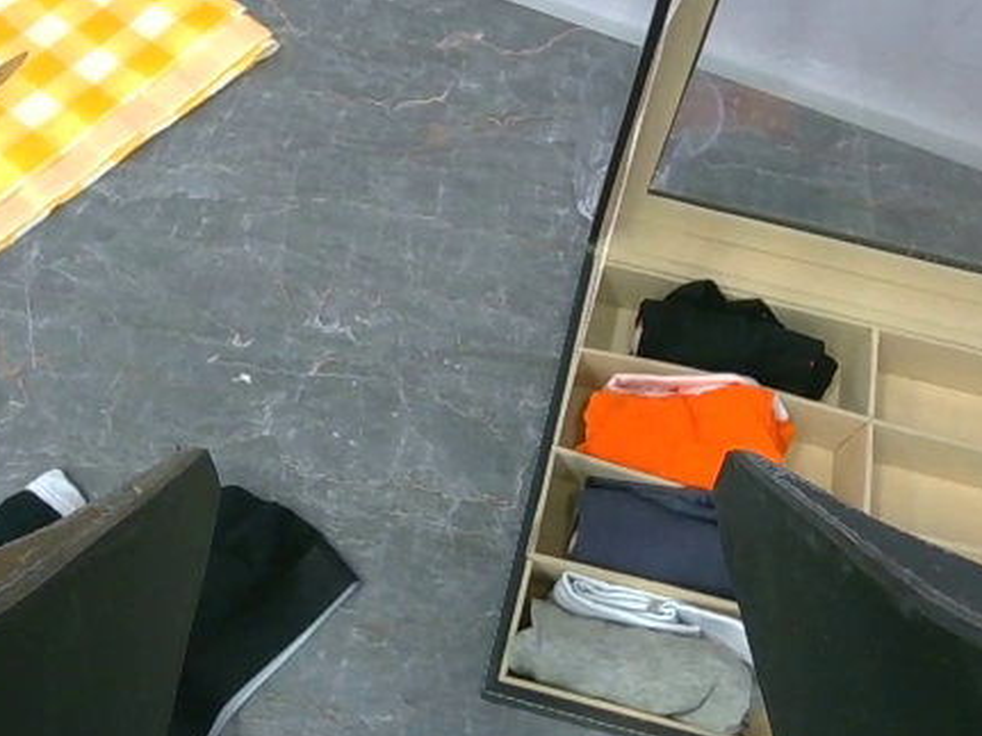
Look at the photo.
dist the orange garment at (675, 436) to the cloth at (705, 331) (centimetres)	6.7
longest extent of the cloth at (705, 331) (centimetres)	10.6
